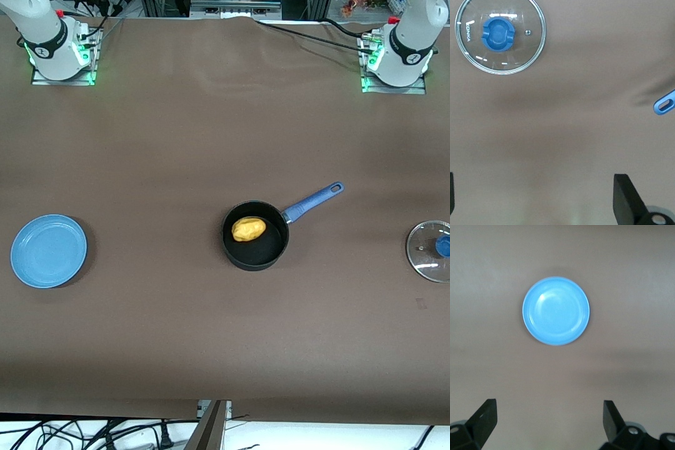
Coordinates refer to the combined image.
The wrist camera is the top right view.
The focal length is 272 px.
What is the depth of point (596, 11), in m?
0.52
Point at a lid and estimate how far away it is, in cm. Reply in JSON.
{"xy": [500, 28], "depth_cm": 47.4}
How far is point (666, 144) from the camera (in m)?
0.61
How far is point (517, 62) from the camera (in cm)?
53.5
